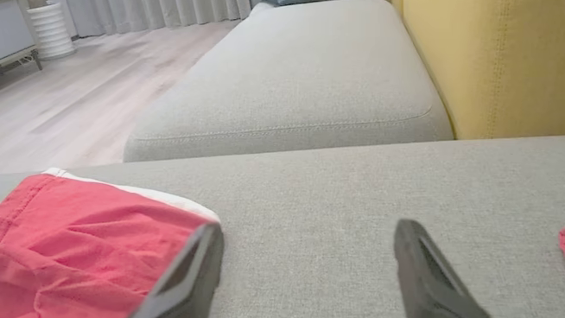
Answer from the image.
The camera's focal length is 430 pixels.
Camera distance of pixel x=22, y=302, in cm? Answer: 25.3 centimeters
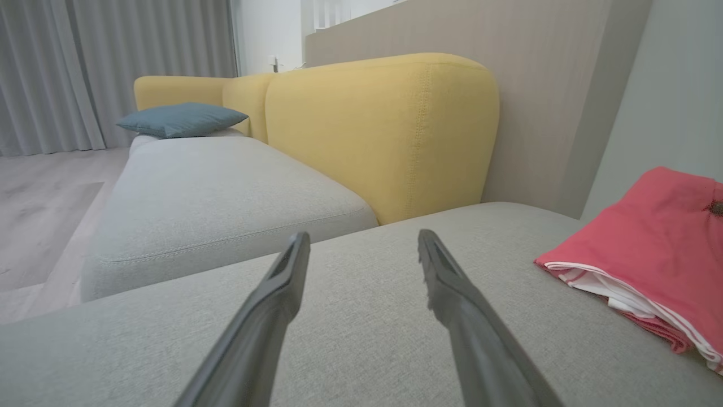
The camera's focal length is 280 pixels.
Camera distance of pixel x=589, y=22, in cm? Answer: 53.7 centimeters
